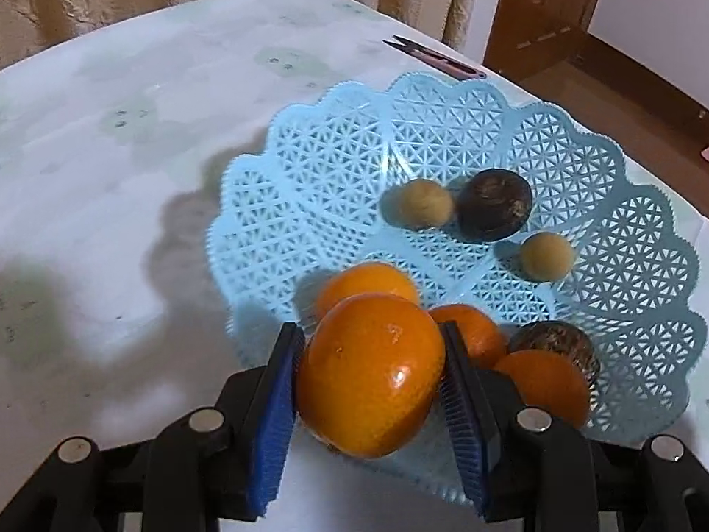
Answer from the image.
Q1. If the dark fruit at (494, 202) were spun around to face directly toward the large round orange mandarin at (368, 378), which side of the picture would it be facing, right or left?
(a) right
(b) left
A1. b

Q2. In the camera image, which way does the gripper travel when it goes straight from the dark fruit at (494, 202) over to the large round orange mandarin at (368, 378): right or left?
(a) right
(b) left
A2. b

